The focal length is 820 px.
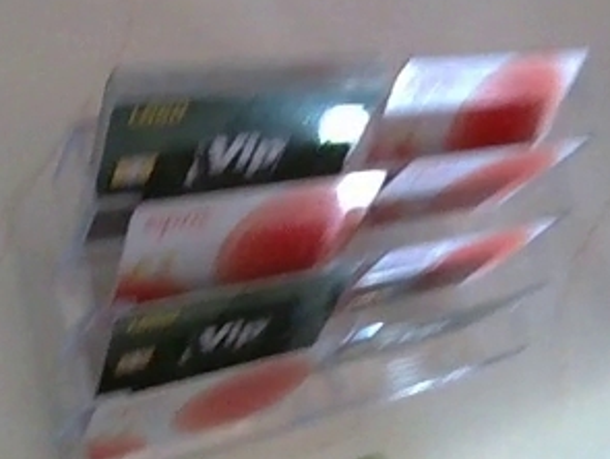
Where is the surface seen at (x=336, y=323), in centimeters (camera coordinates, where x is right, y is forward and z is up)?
(1.3, 34.7, -4.0)

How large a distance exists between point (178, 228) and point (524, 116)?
14.5 cm

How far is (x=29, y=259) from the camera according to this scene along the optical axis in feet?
0.956

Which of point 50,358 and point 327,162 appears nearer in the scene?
point 327,162

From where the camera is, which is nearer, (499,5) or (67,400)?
(67,400)

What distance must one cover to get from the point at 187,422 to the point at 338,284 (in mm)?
72

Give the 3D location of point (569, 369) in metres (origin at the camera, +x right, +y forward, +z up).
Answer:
(0.132, 0.411, -0.070)

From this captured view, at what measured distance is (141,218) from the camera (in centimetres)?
22.1

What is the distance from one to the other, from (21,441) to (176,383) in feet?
0.188

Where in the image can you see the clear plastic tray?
(464, 340)

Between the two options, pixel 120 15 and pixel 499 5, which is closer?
pixel 120 15

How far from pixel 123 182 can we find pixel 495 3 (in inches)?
11.75

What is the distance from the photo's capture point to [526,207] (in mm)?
423

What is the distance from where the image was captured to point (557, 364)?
0.408m

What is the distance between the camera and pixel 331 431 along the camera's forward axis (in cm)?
33.6

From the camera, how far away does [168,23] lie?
0.344 m

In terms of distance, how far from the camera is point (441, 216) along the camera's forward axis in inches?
12.91

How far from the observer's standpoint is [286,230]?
10.19 inches
